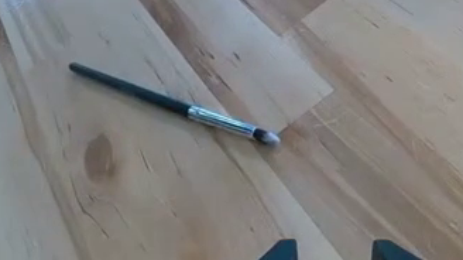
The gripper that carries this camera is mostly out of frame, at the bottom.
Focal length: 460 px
The forward offset of the makeup brush at [196, 113] from the gripper's fingertips along the gripper's pointing direction is 4.8 inches.
With respect to the gripper tips, the lateral displacement of the makeup brush at [196, 113] is 2.3 inches to the left.
